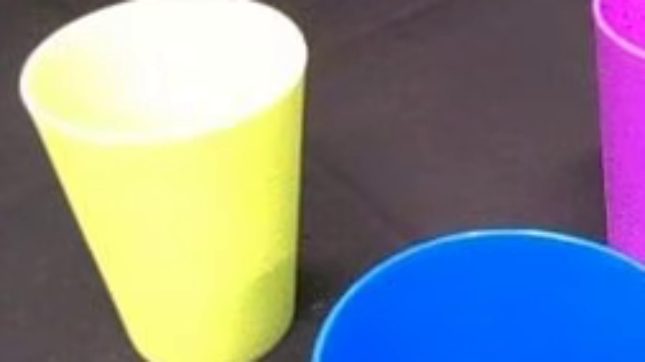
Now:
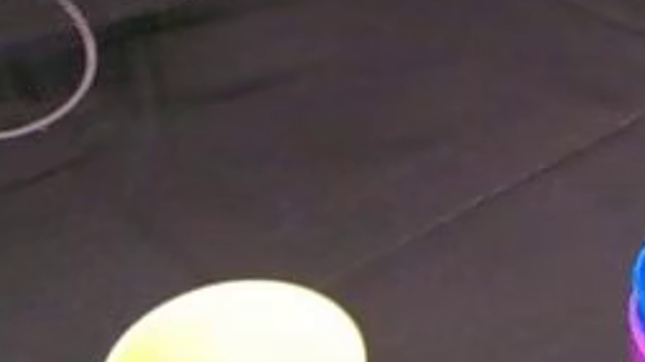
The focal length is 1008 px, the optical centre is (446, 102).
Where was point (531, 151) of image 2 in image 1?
out of view
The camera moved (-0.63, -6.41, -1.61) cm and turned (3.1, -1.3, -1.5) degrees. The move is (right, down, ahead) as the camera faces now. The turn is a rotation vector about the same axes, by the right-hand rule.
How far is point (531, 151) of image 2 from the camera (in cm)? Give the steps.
Match in image 1: out of view, so can't triangulate
Estimated depth ≈ 47.9 cm
